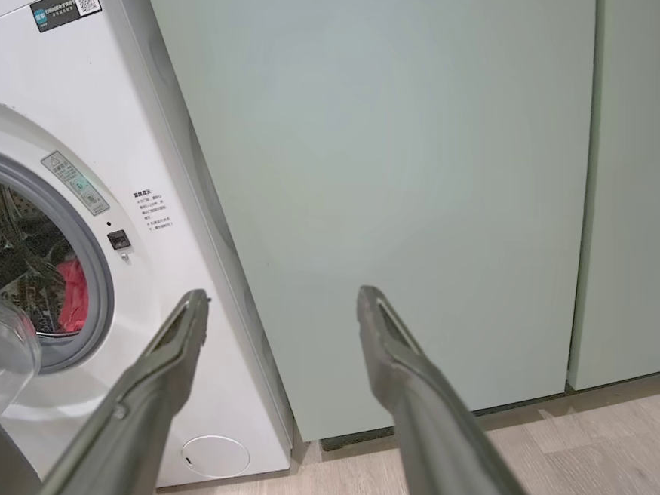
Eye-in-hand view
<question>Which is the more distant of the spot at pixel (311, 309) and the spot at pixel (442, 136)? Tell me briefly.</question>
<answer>The spot at pixel (311, 309) is more distant.</answer>
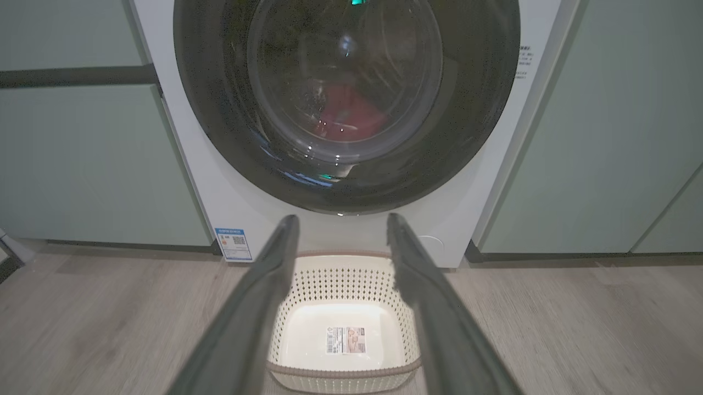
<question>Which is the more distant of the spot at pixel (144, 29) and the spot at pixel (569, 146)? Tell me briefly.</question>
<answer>The spot at pixel (569, 146) is more distant.</answer>
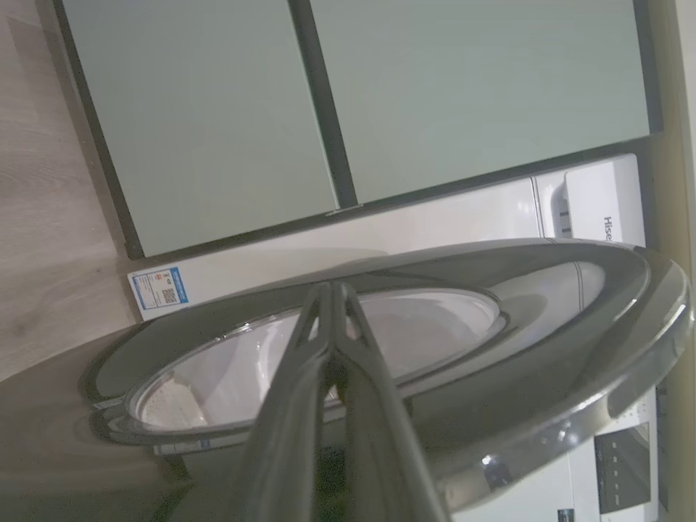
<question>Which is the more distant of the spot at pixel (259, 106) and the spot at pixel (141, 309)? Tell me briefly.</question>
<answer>The spot at pixel (141, 309) is more distant.</answer>
